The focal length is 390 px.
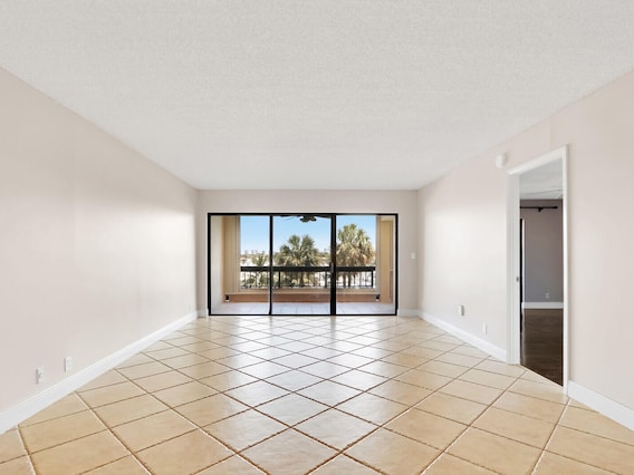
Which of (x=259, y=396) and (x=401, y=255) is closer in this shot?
(x=259, y=396)

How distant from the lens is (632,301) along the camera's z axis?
2.72 meters

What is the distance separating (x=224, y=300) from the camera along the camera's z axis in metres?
8.83

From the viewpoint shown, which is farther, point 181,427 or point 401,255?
point 401,255

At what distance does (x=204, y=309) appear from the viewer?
7.38 meters

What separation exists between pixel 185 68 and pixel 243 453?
8.17 feet

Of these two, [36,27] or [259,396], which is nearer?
[36,27]

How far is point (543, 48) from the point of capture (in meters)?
2.37

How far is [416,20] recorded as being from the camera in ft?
6.79

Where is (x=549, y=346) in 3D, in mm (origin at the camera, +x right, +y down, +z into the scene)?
(3066, 1434, 5185)

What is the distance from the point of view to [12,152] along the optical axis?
2.68m

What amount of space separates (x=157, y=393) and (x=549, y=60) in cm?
388

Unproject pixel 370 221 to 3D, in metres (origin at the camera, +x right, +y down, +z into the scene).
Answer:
(1.16, -0.36, 8.58)

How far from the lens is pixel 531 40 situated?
2.28 metres

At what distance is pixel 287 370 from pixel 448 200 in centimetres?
370

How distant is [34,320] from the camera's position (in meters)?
2.86

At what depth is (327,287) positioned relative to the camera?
328 inches

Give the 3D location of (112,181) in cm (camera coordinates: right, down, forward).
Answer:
(-218, -60, 410)

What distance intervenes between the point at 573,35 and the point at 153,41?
7.91 feet

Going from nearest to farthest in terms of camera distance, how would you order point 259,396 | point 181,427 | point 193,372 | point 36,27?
1. point 36,27
2. point 181,427
3. point 259,396
4. point 193,372

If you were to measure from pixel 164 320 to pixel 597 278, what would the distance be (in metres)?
5.16

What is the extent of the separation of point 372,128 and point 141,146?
8.71ft

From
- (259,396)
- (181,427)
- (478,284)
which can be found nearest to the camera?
(181,427)
